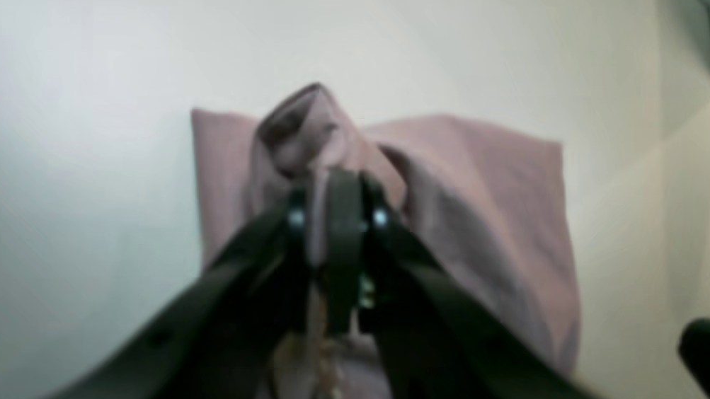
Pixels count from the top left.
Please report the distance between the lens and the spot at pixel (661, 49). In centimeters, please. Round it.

Roughly 39 cm.

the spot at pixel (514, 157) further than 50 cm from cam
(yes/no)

No.

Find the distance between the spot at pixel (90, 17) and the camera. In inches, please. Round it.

Roughly 6 in.

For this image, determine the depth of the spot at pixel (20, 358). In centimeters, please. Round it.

Roughly 14 cm.

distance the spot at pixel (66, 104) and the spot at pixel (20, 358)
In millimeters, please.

Roughly 103 mm.

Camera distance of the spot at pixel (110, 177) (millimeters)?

Roughly 158 mm.

